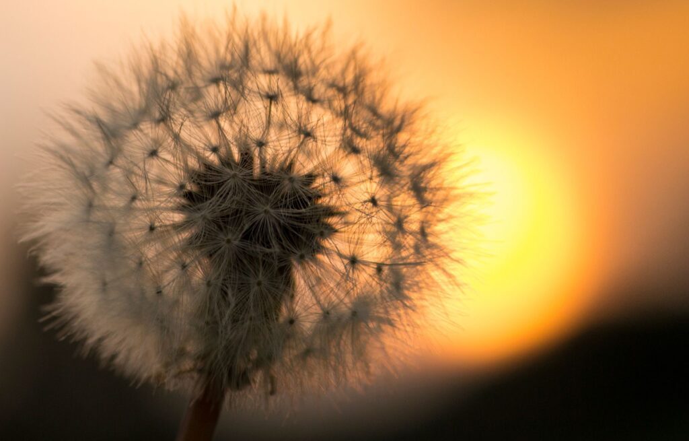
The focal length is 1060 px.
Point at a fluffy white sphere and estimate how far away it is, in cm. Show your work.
Location: (241, 213)
Endpoints: (35, 216), (445, 209)
Size in the image = sqrt((445 - 35)^2 + (216 - 209)^2) = 410 px
True size ≈ 4.1 cm
Depth = focal length * true size / size in the image = 1060 * 4.1 / 410 = 10.6 cm
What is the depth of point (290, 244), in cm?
10.5
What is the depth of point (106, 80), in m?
0.11
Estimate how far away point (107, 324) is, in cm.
10.9
